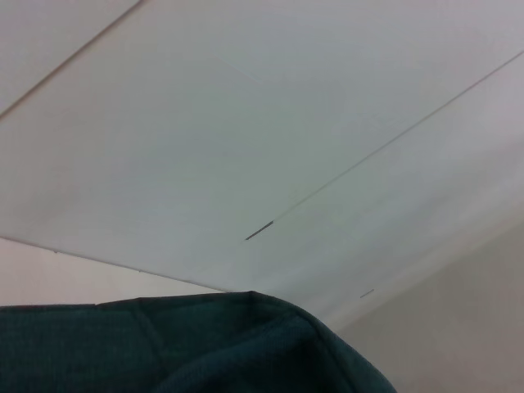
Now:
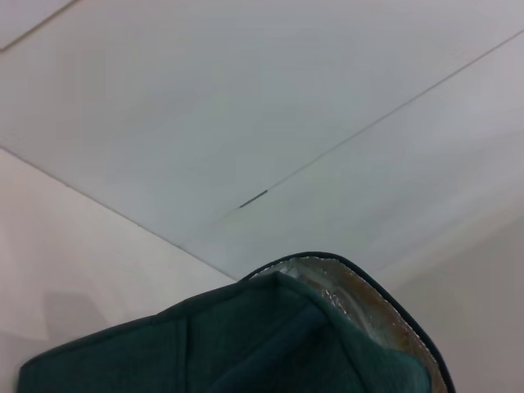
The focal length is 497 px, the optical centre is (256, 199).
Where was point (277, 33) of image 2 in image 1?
[260, 87]
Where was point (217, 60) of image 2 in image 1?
[196, 121]
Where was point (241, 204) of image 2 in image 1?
[248, 236]
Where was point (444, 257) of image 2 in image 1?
[480, 245]
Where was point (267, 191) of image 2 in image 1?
[273, 222]
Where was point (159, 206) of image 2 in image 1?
[158, 252]
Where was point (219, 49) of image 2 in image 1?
[197, 111]
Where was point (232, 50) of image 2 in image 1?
[212, 109]
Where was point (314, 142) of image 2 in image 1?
[319, 172]
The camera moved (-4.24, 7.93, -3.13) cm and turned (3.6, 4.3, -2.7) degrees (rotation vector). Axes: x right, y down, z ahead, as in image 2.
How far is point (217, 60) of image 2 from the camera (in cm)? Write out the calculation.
Same point in image 1: (196, 121)
Lens distortion: small
Corrected for the turn = (196, 121) rotated by (-3.6, -4.3, 2.7) degrees = (161, 148)
Parallax in y = 148 − 60 = 88 px
Pixels from centre = 148 − 199 = -51 px
Depth = (focal length × move down − pixels from centre × move ahead) / parallax = (497 × 7.93 − (-51) × (-3.13)) / 88 = (3941.21 − 159.63) / 88 = 3781.58 / 88 = 43.0 cm
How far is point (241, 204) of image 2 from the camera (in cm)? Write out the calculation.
Same point in image 1: (248, 236)
Lens distortion: small
Corrected for the turn = (248, 236) rotated by (-3.6, -4.3, 2.7) degrees = (208, 267)
Parallax in y = 267 − 204 = 63 px
Pixels from centre = 267 − 199 = 68 px
Depth = (focal length × move down − pixels from centre × move ahead) / parallax = (497 × 7.93 − 68 × (-3.13)) / 63 = (3941.21 − (-212.84)) / 63 = 4154.05 / 63 = 65.9 cm
